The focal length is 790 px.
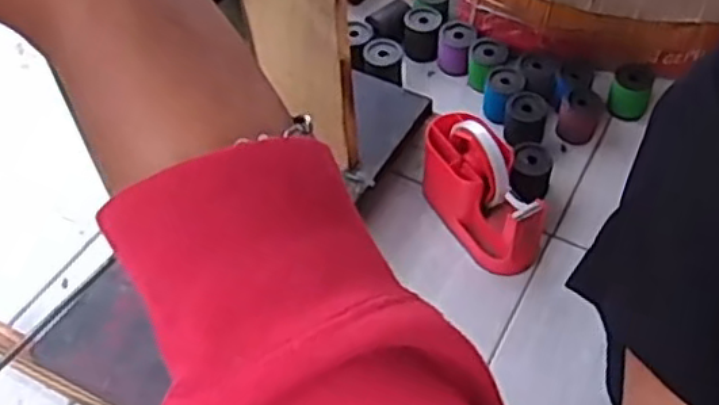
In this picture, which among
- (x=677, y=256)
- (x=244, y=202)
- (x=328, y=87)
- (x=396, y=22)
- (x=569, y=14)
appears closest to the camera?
(x=244, y=202)

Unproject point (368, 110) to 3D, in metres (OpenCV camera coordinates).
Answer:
(0.012, -0.091, 0.775)

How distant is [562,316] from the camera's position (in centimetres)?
71.8

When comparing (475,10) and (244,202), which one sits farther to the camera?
(475,10)

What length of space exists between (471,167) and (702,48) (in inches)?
12.77

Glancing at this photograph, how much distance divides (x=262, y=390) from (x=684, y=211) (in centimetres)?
41.5

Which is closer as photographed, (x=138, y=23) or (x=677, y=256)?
(x=138, y=23)

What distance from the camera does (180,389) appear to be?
0.243 meters

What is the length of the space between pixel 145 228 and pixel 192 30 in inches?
2.70

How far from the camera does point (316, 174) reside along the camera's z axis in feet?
0.875

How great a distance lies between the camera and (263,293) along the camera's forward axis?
242mm

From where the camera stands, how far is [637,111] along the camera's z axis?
0.860 metres

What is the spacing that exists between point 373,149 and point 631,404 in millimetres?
335

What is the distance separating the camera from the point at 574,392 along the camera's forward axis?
679 mm

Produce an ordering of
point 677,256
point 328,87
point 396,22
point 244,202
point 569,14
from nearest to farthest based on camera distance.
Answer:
point 244,202 → point 677,256 → point 328,87 → point 569,14 → point 396,22

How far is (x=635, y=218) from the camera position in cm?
59.1

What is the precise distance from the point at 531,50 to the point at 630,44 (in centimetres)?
11.5

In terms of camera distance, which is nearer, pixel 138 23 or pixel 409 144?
pixel 138 23

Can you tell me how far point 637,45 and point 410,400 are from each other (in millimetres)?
722

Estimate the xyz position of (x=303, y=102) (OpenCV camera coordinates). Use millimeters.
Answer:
(-48, -92, 723)

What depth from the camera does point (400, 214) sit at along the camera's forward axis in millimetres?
814

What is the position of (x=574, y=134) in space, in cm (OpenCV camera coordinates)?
(23.7, -7.4, 84.1)

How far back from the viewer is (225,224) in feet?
0.802
